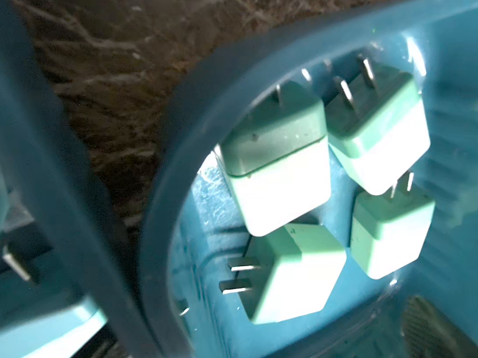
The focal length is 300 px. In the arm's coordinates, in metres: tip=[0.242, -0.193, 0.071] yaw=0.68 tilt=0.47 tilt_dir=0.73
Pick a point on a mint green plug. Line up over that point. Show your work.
Mint green plug: pixel (290, 265)
Going straight down, the gripper lands at: (224, 216)
Offset right in the picture ≈ 0.021 m
Offset up in the picture ≈ -0.016 m
Picture right, in the arm's axes = (cos(yaw), sin(yaw)) = (cos(0.68), sin(0.68)) = (0.778, 0.629)
Picture up, in the arm's axes = (-sin(yaw), cos(yaw)) = (-0.629, 0.778)
Move = offset right * picture right + offset up * picture up = 0.021 * (0.778, 0.629) + (-0.016) * (-0.629, 0.778) = (0.026, 0.001) m
New position = tip + move = (0.242, -0.193) + (0.026, 0.001) = (0.268, -0.192) m
Distance to move = sqrt(0.026^2 + 0.001^2) = 0.026 m
Already lined up (within 0.02 m)? 0.026 >= 0.02, so no
